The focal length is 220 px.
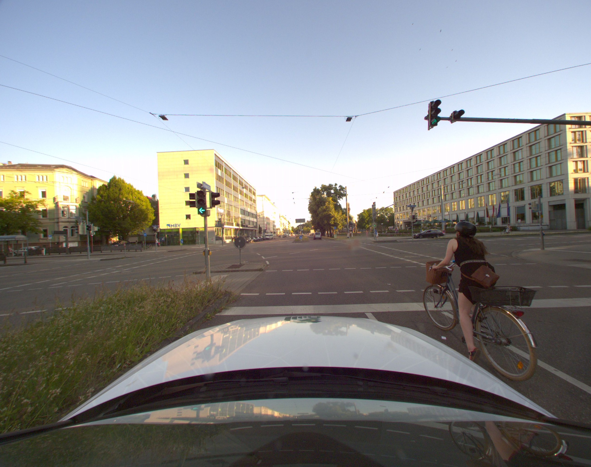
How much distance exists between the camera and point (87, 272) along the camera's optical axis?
12912 mm

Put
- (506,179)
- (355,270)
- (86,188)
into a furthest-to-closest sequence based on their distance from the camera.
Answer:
(506,179), (86,188), (355,270)

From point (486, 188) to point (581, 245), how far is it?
60.5 m

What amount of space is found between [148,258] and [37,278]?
7762 mm

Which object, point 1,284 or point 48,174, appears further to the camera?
point 48,174

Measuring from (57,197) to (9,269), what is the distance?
3946 centimetres

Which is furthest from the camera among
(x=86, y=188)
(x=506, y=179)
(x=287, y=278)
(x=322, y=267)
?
(x=506, y=179)

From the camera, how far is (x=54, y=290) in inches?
326

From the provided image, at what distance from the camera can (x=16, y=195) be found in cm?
4268

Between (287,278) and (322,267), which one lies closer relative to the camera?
(287,278)

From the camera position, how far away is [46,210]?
153 ft

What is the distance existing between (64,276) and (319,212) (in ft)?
183

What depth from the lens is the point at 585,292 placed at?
5.26m

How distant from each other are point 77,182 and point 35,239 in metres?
13.3

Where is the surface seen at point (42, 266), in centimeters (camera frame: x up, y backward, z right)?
(-263, -1691, -1964)

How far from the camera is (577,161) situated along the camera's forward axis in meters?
44.0

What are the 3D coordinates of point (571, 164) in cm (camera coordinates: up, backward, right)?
(1311, -4367, 5369)

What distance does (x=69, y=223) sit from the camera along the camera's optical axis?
4436 centimetres

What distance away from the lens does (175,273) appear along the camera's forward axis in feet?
34.9

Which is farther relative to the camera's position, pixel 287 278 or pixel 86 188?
pixel 86 188

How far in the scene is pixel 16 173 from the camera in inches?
1678

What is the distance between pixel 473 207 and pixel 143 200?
91.3 m

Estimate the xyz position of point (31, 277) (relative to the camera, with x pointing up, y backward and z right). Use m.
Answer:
(-2.45, -12.05, -14.60)
